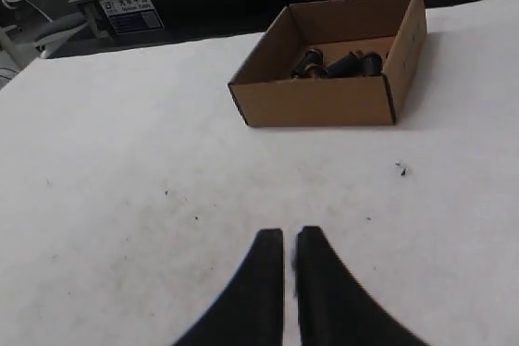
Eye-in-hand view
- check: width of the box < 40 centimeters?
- Yes.
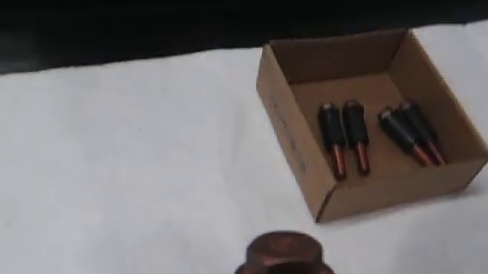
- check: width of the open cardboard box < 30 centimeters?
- Yes.
